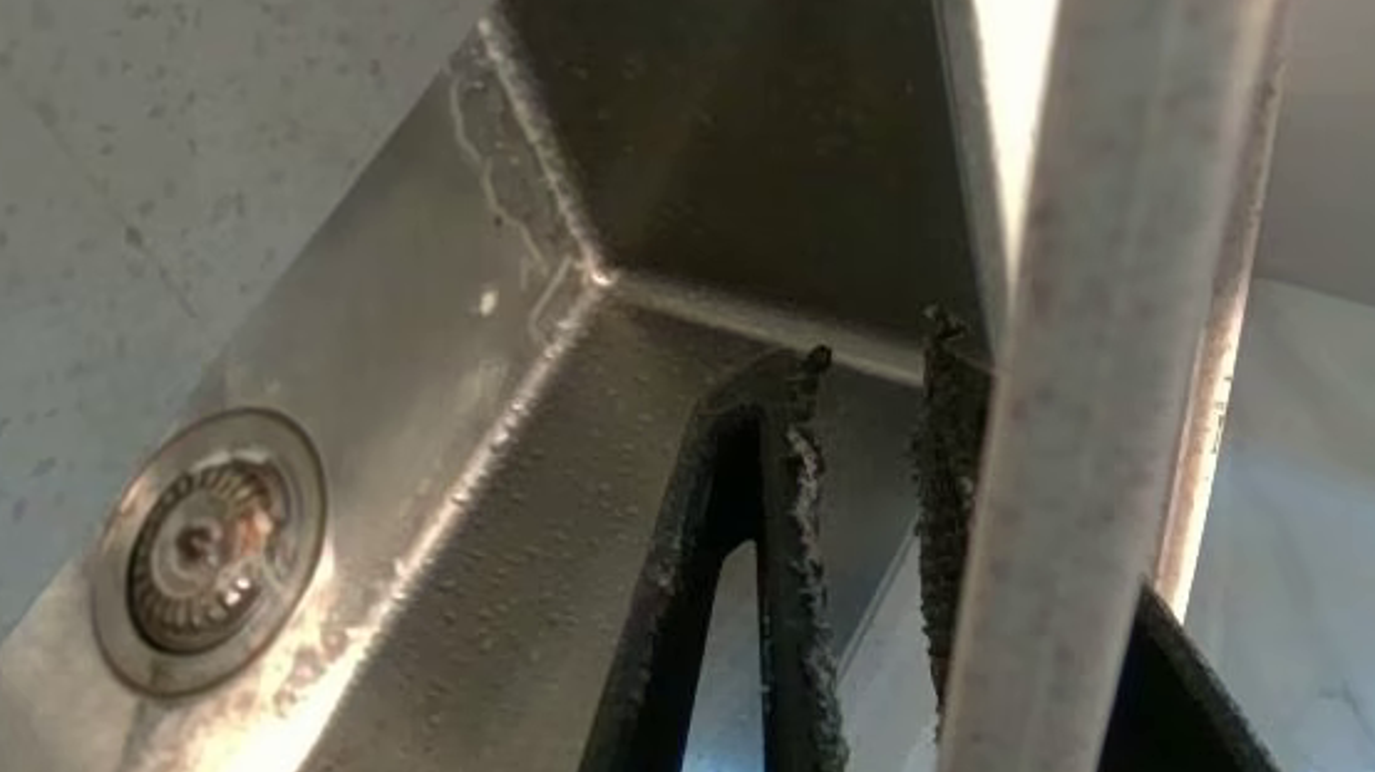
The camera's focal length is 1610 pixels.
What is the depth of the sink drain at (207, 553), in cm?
61.1
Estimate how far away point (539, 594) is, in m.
0.714
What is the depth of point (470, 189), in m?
0.687
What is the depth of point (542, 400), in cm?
75.9
